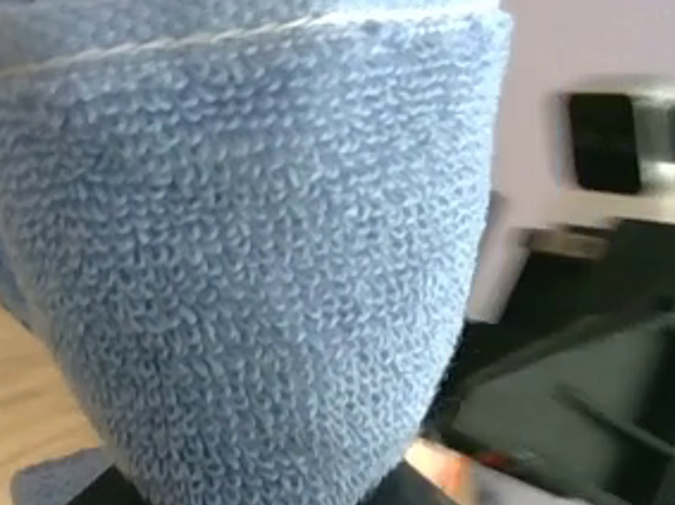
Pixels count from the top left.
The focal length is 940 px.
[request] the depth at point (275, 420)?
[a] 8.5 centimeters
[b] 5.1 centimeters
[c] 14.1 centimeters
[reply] a
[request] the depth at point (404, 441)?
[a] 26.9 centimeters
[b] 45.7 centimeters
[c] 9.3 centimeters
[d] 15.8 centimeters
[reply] c
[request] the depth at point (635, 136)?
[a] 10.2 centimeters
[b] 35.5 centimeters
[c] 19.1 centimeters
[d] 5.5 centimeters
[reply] b
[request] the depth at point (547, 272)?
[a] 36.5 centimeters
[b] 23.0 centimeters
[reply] a
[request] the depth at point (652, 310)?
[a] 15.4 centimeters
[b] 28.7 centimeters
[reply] b
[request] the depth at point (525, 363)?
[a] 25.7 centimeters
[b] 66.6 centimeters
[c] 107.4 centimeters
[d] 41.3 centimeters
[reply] a
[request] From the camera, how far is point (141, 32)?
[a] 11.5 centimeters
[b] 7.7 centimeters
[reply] b
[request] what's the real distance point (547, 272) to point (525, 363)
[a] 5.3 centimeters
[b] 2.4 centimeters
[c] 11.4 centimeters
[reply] c
